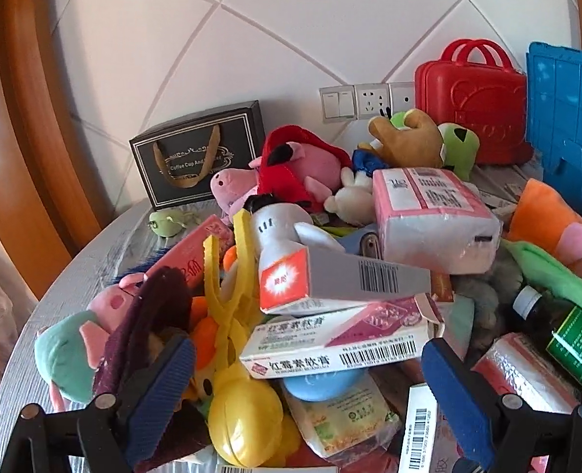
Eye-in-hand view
direct distance the spot at pixel (458, 264)–the spot at pixel (230, 277) (mm)	170
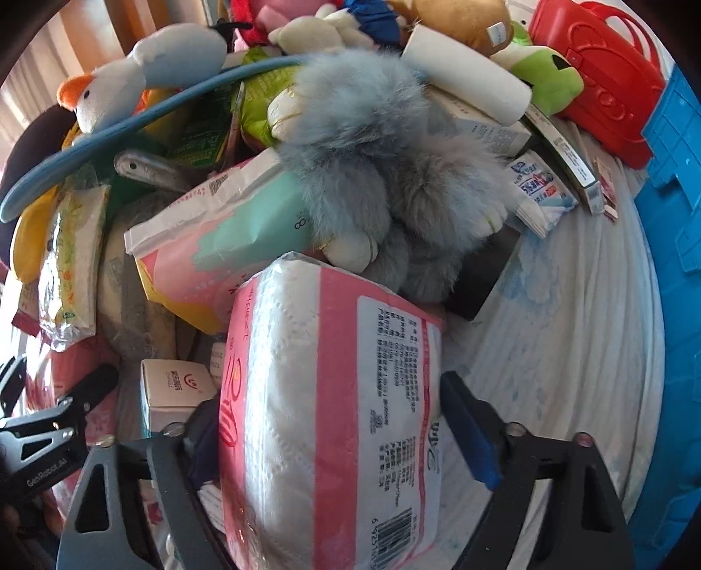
direct distance the spot at pixel (252, 269)–the spot at pixel (541, 258) (mm)	201
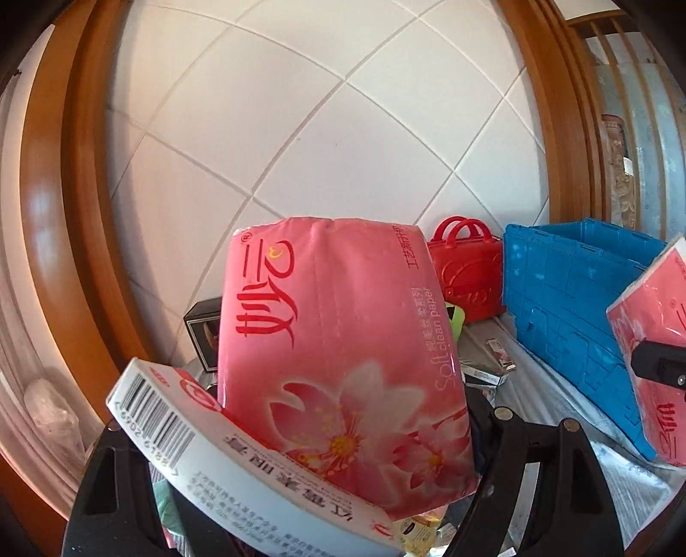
direct distance the spot at pixel (495, 226)–the spot at pixel (448, 374) (mm)	911
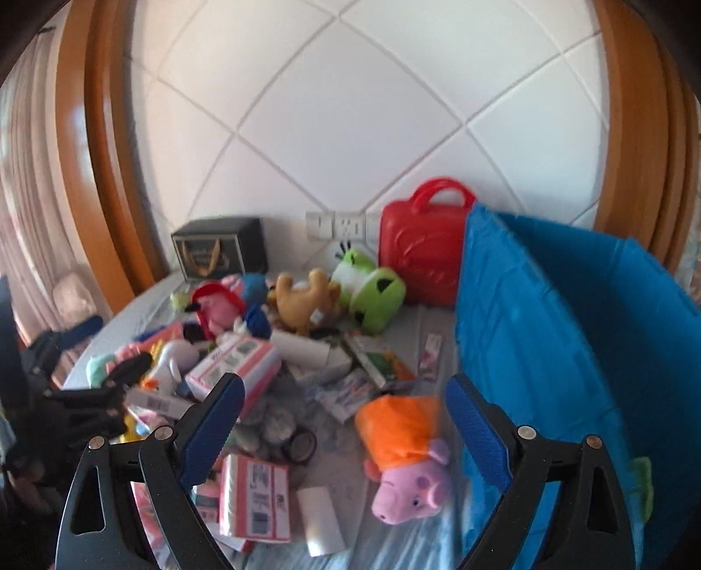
direct distance the spot at pixel (382, 122)–the spot at pixel (345, 104) (mm)	103
